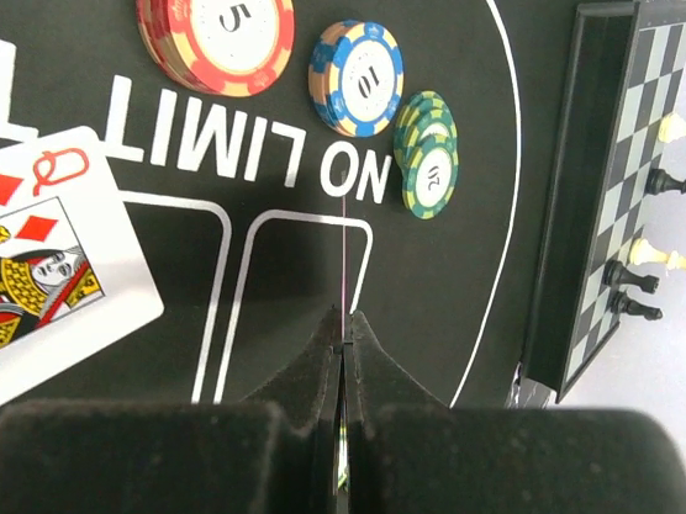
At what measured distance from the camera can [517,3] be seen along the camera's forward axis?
259 mm

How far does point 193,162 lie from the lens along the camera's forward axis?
15.2cm

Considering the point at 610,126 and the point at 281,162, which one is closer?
the point at 281,162

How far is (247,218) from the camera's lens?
0.569ft

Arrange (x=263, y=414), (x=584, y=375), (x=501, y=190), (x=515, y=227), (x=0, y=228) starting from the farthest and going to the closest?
(x=584, y=375) > (x=515, y=227) > (x=501, y=190) > (x=0, y=228) > (x=263, y=414)

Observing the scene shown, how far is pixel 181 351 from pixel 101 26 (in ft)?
0.340

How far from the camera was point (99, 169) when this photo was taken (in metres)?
0.133

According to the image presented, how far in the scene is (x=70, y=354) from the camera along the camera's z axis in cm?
14.2

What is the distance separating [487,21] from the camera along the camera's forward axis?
24.4 cm

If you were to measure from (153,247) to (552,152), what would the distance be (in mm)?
299

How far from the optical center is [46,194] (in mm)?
125

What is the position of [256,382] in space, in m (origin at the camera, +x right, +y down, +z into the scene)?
(-0.036, 0.052, 0.201)

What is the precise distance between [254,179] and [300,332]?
2.91 inches

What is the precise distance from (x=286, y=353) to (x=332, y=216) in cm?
6.2

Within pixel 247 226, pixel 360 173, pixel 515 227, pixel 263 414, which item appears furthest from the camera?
pixel 515 227

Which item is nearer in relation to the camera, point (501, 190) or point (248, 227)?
point (248, 227)

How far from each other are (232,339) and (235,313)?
1.1 centimetres

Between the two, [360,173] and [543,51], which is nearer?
[360,173]

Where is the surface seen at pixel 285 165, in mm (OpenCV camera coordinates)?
(-21, -34, 179)

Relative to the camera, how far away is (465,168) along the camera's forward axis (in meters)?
0.271

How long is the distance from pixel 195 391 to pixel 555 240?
0.999 feet

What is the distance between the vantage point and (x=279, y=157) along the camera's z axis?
17.5cm

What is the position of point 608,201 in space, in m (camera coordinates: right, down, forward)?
(0.199, -0.042, 0.357)
